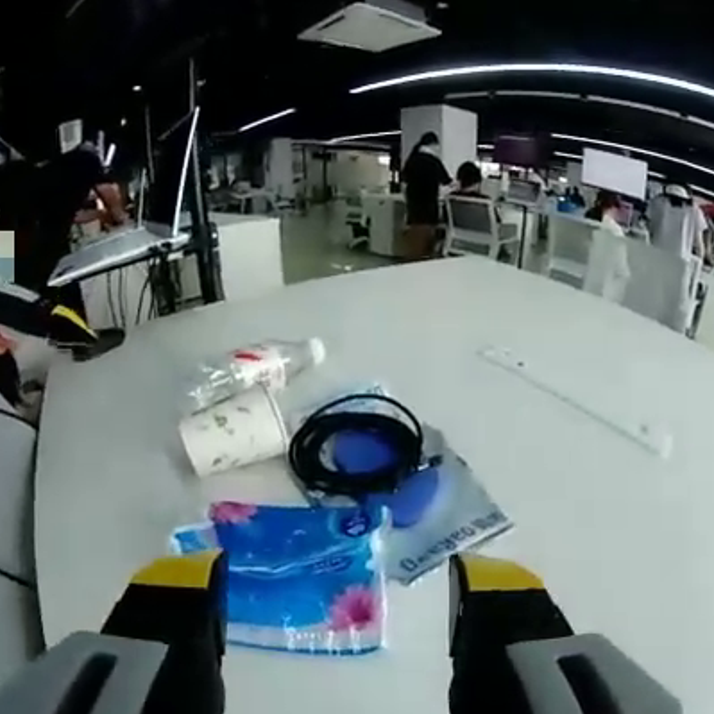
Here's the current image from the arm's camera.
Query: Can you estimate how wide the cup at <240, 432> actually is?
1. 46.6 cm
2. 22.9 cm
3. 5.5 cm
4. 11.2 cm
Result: 3
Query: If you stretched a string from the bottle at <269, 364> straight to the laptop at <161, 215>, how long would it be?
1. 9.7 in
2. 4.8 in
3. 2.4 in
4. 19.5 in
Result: 4
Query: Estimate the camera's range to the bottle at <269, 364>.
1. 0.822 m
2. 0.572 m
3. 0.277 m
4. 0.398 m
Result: 4
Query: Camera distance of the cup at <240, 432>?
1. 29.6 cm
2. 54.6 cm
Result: 1
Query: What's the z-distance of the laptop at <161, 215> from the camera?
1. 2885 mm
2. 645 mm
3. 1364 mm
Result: 2
